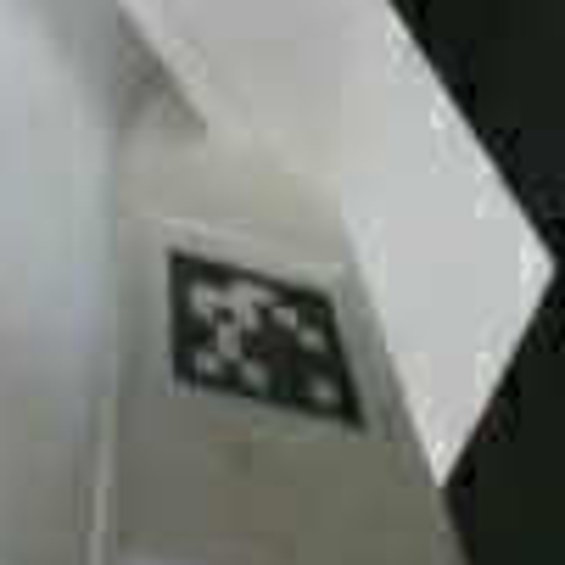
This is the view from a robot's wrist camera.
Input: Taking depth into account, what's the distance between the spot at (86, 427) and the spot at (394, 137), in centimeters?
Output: It's about 7 cm.
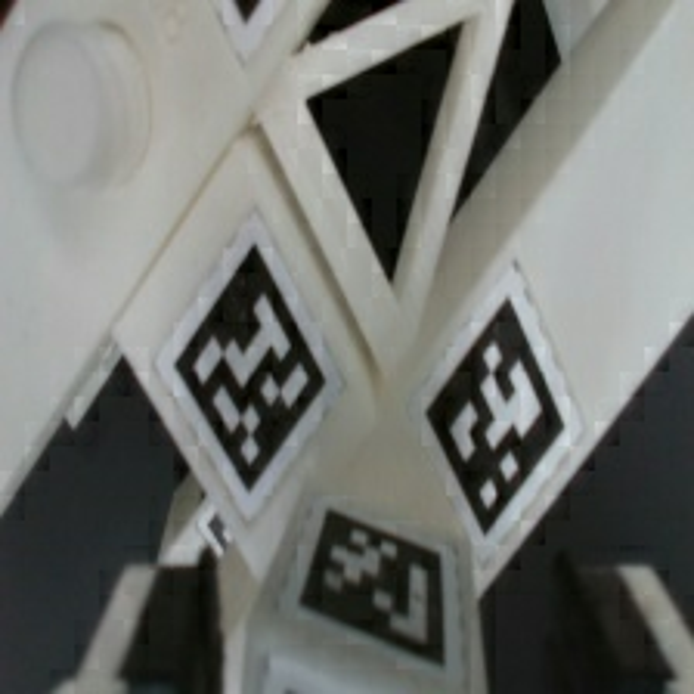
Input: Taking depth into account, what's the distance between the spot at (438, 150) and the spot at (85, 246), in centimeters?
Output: It's about 6 cm.
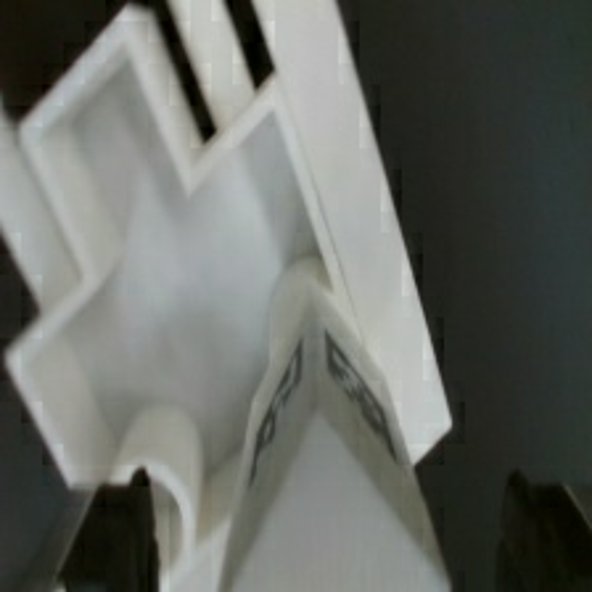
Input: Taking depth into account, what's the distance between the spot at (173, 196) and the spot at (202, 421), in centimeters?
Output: It's about 6 cm.
